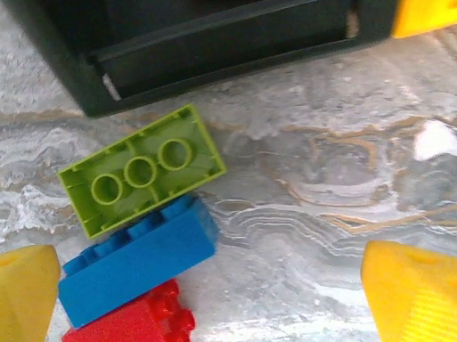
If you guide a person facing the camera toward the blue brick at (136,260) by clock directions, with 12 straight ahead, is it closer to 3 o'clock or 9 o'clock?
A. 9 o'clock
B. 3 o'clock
B
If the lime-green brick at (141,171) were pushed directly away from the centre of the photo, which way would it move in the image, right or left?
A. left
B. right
A
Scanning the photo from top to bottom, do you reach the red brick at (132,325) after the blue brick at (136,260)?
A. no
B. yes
B
